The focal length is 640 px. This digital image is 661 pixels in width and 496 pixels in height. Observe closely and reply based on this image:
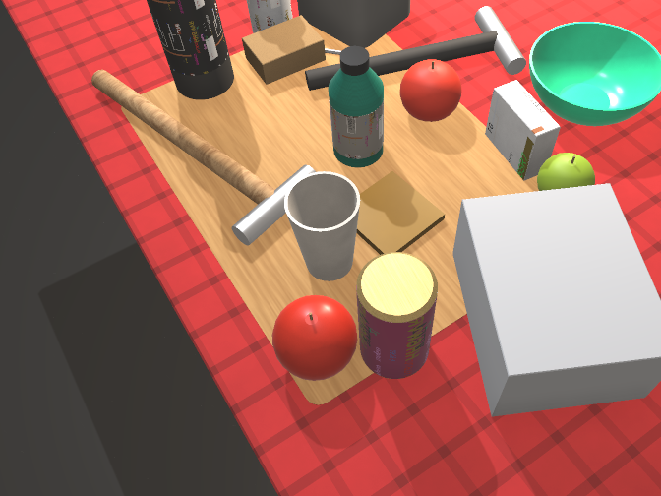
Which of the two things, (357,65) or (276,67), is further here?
(276,67)

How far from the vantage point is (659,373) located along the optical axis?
0.521m

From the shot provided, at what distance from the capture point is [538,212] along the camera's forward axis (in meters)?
0.578

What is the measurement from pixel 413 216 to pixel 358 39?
0.295 m

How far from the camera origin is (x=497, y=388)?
53.5 centimetres

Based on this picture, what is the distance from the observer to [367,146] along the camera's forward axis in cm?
71.7

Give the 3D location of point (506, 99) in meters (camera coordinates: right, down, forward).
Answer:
(0.191, -0.161, 0.689)

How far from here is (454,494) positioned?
0.536m

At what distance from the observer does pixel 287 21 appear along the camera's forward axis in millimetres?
850

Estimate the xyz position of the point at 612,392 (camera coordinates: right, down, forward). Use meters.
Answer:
(0.246, 0.126, 0.547)

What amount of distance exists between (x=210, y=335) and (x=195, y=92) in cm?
33.7

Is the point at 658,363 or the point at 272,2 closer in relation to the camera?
the point at 658,363

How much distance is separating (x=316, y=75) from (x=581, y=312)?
1.478 ft

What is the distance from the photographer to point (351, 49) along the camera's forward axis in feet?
2.142

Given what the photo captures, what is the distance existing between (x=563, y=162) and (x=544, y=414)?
10.28 inches

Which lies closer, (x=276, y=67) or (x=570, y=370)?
(x=570, y=370)

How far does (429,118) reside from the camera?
75.0 centimetres
